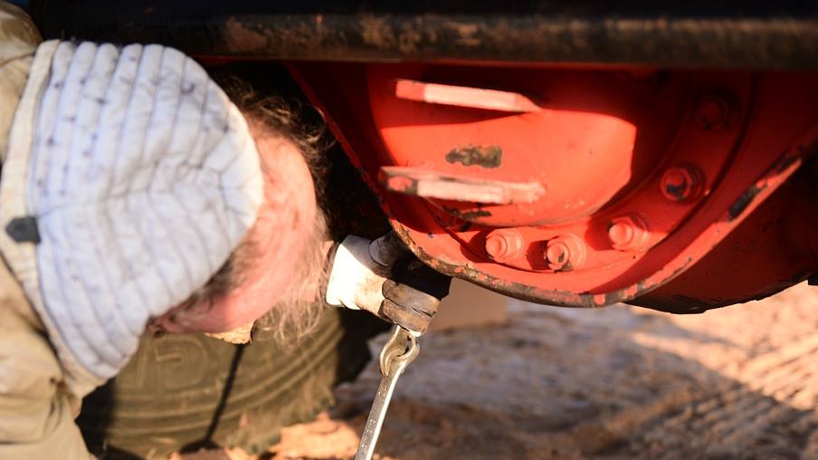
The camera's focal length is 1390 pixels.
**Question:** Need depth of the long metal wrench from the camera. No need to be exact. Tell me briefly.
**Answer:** 1.3 m from the camera.

